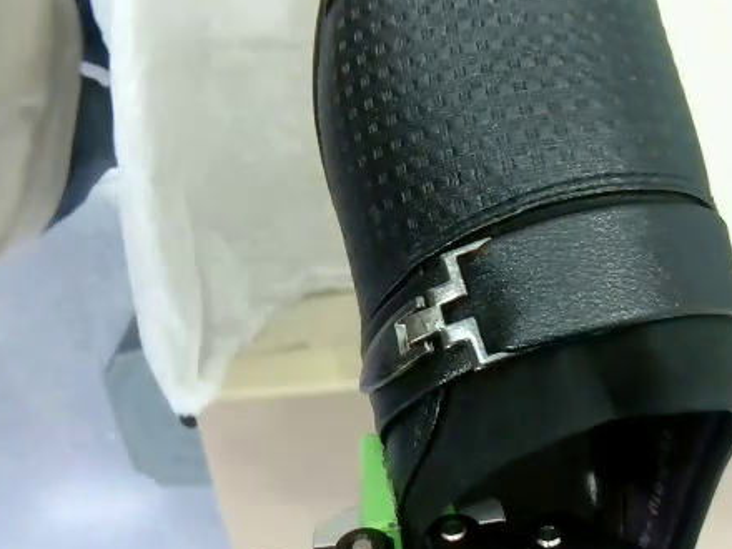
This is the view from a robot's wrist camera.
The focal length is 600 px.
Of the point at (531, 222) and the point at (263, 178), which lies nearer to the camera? point at (531, 222)
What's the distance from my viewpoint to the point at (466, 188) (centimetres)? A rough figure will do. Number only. 11
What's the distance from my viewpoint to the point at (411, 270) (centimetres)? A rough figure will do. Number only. 11
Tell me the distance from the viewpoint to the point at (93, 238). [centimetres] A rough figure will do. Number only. 122
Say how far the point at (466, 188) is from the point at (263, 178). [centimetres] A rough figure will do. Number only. 23
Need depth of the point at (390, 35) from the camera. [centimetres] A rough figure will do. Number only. 12
